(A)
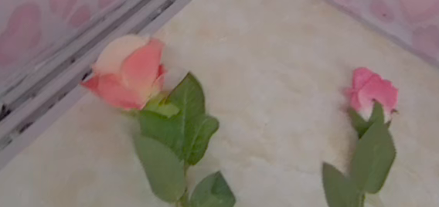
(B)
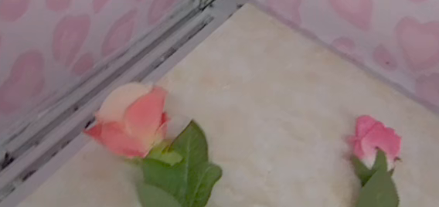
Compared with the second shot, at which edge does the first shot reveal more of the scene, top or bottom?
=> bottom
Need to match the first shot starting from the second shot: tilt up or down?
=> down
